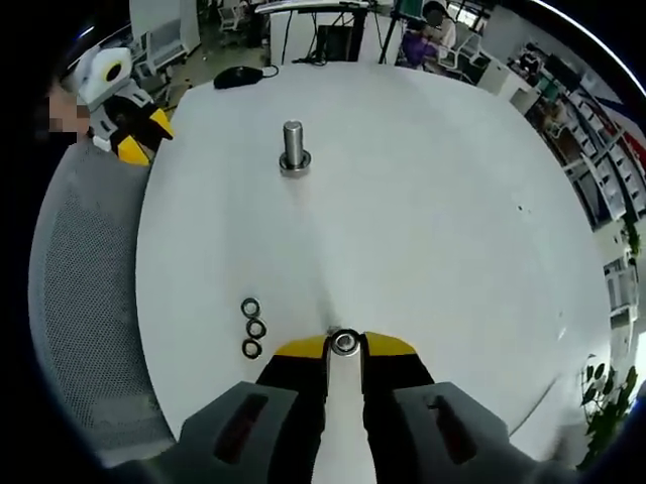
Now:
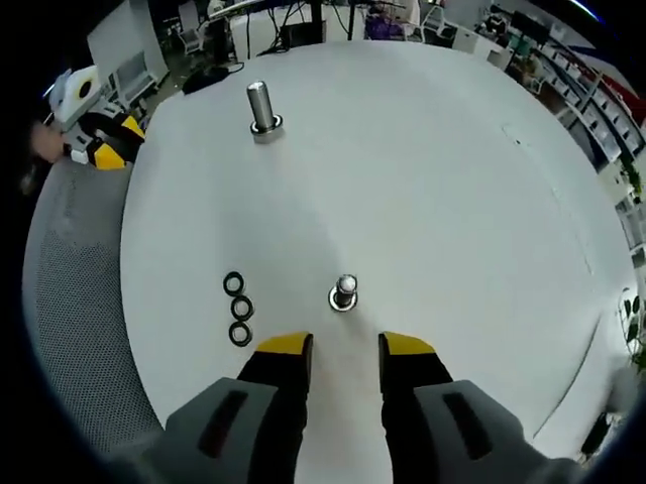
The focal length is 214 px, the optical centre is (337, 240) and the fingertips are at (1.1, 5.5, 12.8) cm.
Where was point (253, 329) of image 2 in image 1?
[263, 347]
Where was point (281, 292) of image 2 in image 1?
[290, 321]
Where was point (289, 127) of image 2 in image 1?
[314, 163]
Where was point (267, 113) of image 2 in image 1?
[298, 153]
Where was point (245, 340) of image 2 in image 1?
[256, 354]
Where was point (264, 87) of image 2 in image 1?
[300, 128]
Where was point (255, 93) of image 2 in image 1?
[291, 133]
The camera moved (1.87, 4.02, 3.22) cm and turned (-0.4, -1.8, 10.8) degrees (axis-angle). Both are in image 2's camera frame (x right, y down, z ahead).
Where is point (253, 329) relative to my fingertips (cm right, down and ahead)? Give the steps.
Same point in image 1: (263, 347)
Lens distortion: noticeable, but triangulation still works here
Corrected for the turn = (263, 347) rotated by (0.4, 1.8, -10.8) degrees = (292, 355)
Parallax in x = 292 - 253 = 39 px
Pixels from centre = 292 - 337 = -45 px
Depth = (focal length × move right - pixels from centre × move ahead) / parallax = (214 × 1.87 - (-45) × 3.22) / 39 = (400.18 - (-144.9)) / 39 = 545.08 / 39 = 14.0 cm
Right of the camera ≈ -6.2 cm
Down from the camera ≈ 6.6 cm
From the fingertips = (right, down, depth) - fingertips = (-6.2, 6.6, 14.0) - (1.1, 5.5, 12.8) = (-7.3, 1.1, 1.2) cm
If I closed now, would that point be between the fingertips? no
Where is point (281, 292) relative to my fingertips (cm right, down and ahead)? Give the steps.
Same point in image 1: (290, 321)
Lens distortion: too large to triangulate
Estimated depth ≈ 14.8 cm
Right of the camera ≈ -4.1 cm
Down from the camera ≈ 3.8 cm
From the fingertips = (right, down, depth) - fingertips = (-4.1, 3.8, 14.8) - (1.1, 5.5, 12.8) = (-5.2, -1.7, 2.0) cm
If I closed now, would that point be between the fingertips? no
